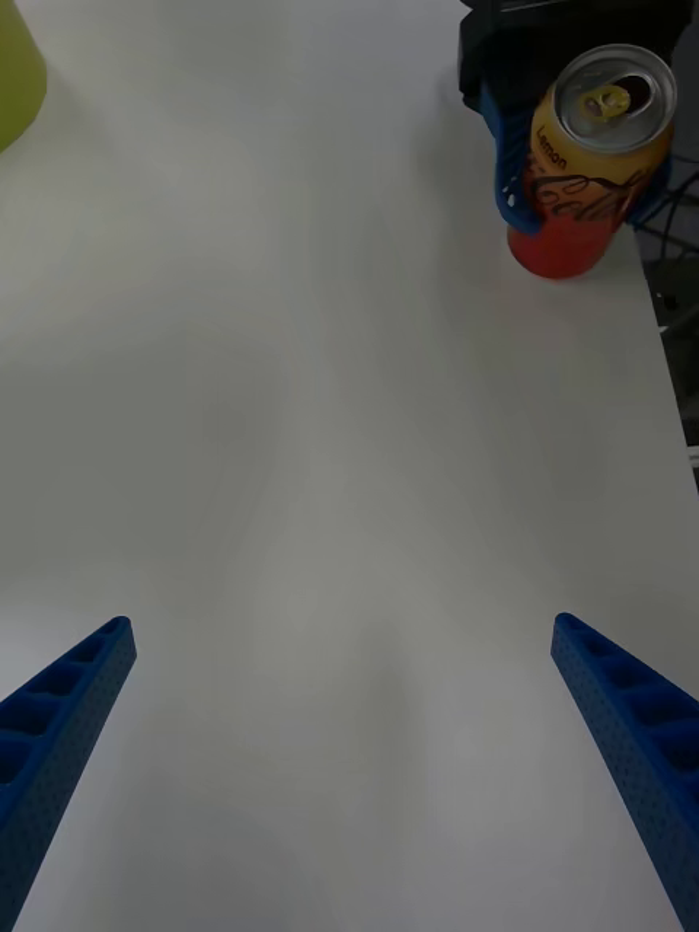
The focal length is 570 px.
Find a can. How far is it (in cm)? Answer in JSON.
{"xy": [605, 127], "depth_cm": 23.9}
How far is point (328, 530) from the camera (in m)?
0.330
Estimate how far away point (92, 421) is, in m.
0.367
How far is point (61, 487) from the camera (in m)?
0.359
